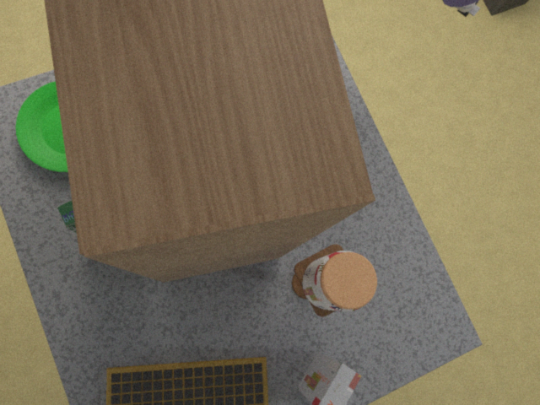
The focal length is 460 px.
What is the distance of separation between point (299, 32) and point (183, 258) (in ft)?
0.904

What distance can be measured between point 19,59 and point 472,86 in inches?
79.70

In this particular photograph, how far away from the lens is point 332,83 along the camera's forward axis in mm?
405

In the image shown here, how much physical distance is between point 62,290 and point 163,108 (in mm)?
645

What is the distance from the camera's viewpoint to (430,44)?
218.1cm

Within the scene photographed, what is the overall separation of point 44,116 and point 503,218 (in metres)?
1.882

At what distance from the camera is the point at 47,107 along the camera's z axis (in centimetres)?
94.9

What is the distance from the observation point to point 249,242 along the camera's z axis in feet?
1.663

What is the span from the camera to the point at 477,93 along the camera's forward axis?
215.7 centimetres

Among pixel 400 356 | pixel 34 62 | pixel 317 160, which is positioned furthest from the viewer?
pixel 34 62

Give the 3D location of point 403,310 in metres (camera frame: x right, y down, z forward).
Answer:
(0.281, 0.226, 0.961)

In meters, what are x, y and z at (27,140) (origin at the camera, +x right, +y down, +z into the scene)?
(-0.488, -0.125, 0.921)

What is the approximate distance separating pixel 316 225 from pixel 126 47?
251mm

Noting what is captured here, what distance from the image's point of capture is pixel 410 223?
3.288ft

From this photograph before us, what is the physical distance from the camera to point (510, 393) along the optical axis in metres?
1.887

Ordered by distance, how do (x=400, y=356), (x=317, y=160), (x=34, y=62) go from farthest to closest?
1. (x=34, y=62)
2. (x=400, y=356)
3. (x=317, y=160)

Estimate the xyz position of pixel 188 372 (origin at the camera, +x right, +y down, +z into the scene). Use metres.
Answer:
(-0.155, 0.323, 0.869)

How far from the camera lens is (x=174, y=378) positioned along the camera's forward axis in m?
0.866

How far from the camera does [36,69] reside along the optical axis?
1.920 m

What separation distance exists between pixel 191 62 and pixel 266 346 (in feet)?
2.174

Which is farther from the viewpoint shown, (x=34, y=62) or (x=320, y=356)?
(x=34, y=62)

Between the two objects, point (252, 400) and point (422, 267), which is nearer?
point (252, 400)
